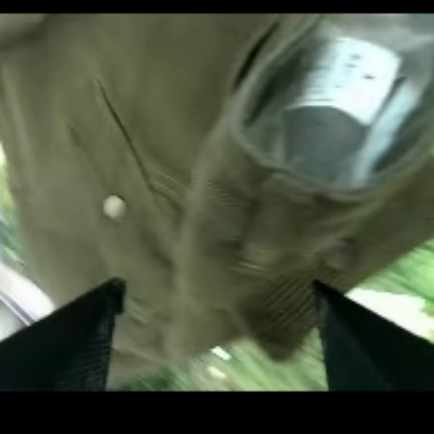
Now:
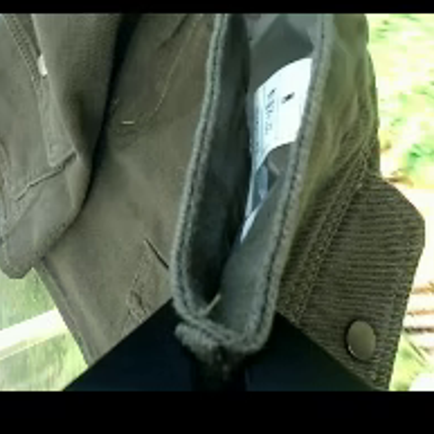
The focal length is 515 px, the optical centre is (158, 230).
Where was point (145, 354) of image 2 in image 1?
on the gripper
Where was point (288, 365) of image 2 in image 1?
on the gripper
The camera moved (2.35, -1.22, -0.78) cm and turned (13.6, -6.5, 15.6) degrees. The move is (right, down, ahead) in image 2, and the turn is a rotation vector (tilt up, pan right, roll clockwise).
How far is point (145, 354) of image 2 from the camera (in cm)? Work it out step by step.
Same point in image 1: it moves with the camera, so can't triangulate
Depth ≈ 11.2 cm
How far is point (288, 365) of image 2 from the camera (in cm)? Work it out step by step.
Same point in image 1: it moves with the camera, so can't triangulate
Depth ≈ 10.7 cm
